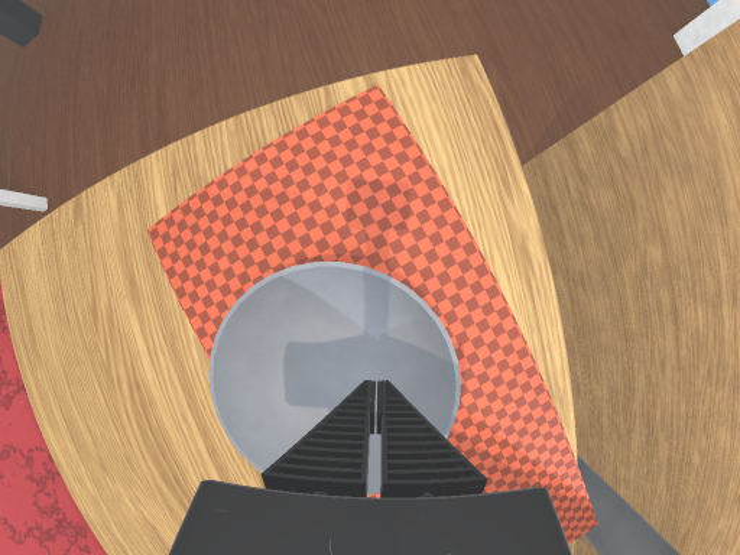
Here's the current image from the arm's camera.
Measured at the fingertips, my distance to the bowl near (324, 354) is 8.4 centimeters.
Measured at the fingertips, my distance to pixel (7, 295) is 43.5 centimeters.
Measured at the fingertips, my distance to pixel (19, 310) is 40.7 centimeters.
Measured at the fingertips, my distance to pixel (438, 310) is 9.6 centimeters.
